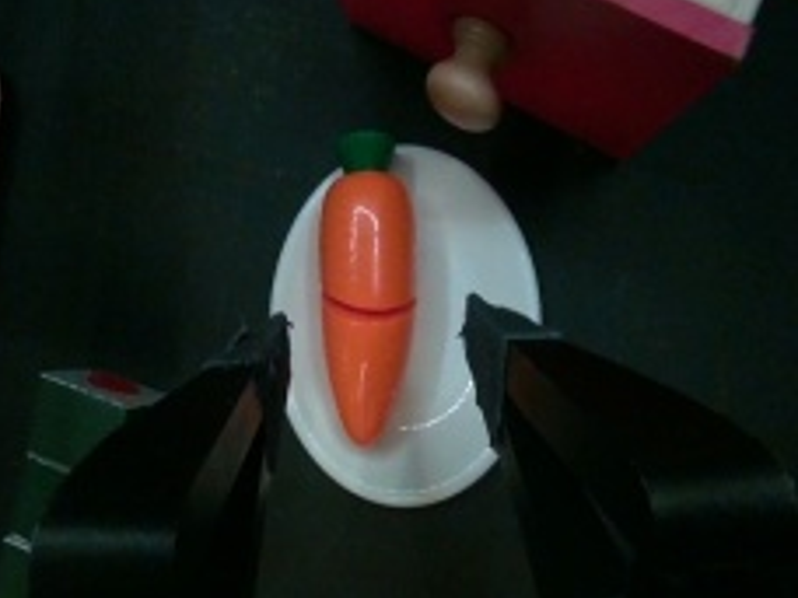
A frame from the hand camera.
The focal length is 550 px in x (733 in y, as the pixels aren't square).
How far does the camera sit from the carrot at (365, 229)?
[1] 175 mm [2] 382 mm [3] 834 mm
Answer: 1
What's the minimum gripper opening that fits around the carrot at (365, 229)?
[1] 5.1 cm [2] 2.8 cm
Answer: 2
